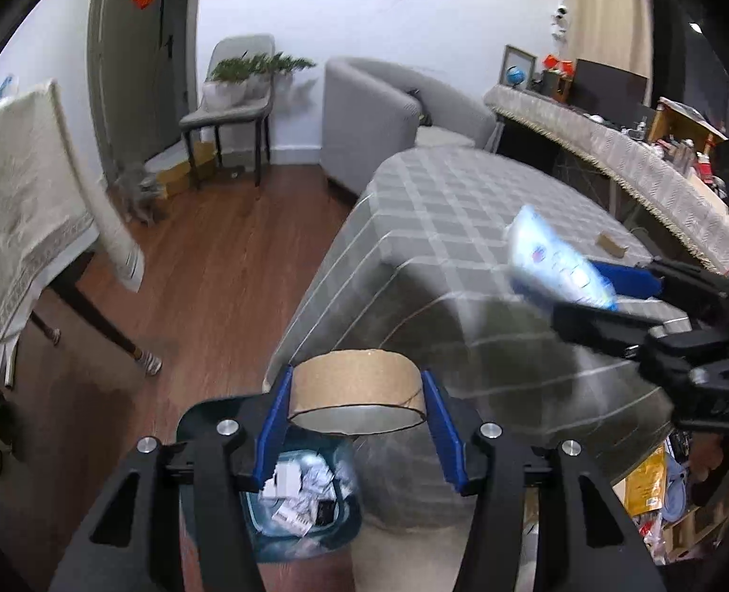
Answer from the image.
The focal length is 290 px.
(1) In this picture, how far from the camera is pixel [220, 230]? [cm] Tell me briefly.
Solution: Relative to the camera, pixel [220, 230] sits at a depth of 104.8 cm.
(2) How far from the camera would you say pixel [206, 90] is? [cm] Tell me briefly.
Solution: The camera sees pixel [206, 90] at a depth of 90.4 cm.
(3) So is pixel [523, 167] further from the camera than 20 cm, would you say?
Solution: Yep
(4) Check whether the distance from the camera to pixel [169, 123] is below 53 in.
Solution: Nope
